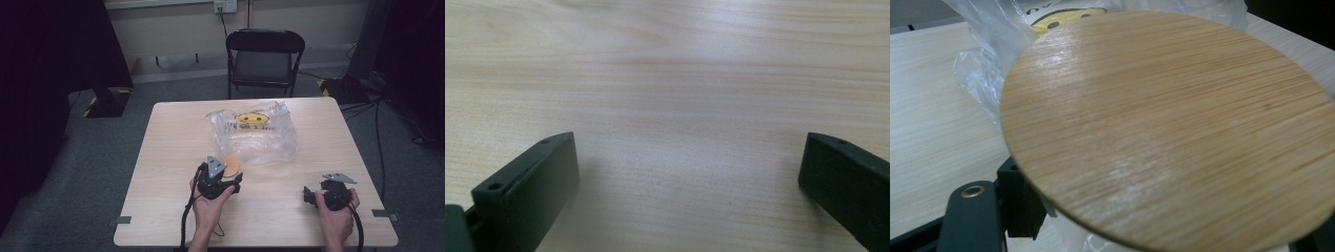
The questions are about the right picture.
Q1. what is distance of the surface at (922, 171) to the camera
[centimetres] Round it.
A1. Approx. 20 centimetres

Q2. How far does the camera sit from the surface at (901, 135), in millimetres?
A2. Approx. 225 millimetres

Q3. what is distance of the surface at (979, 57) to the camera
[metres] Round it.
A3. Approx. 0.24 metres

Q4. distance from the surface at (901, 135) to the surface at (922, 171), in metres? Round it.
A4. Approx. 0.06 metres

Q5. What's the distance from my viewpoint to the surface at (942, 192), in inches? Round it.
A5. Approx. 8 inches

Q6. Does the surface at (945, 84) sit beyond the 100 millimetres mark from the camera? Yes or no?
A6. Yes

